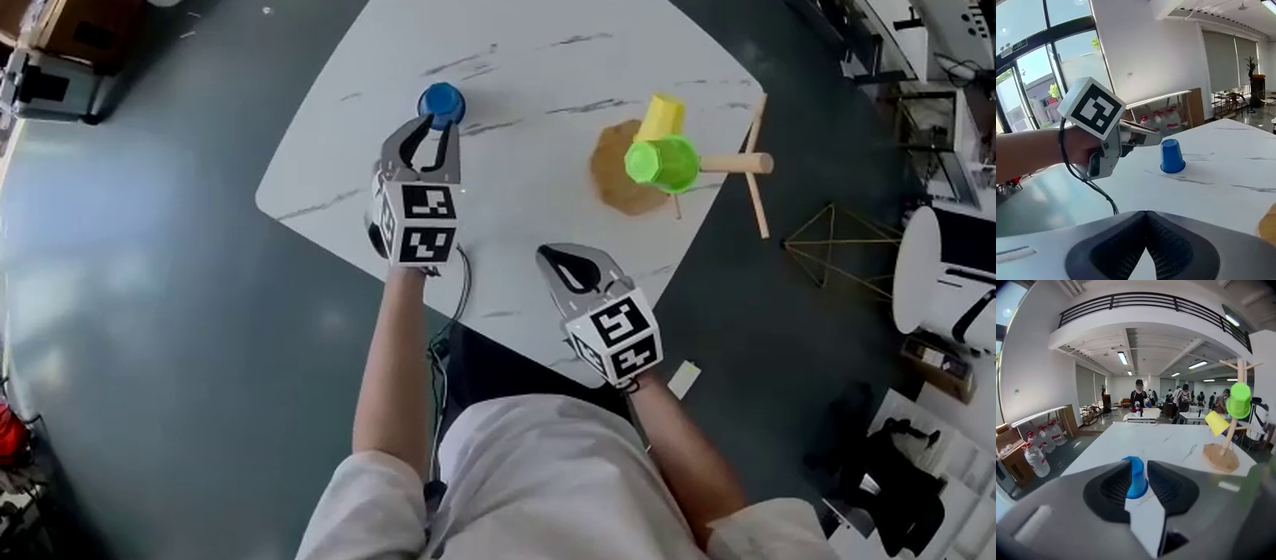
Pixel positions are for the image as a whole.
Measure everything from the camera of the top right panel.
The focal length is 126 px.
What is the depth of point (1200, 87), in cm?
294.3
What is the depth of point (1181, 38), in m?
2.311
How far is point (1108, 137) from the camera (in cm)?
18.8
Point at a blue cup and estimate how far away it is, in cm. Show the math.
Location: (1171, 155)
Edge pixels: (1173, 139), (1173, 173)
Span in pixels = 173 - 139 = 34 px
Actual span ≈ 9.4 cm
Depth = focal length · actual span / span in pixels = 126 · 9.4 / 34 = 34.8 cm
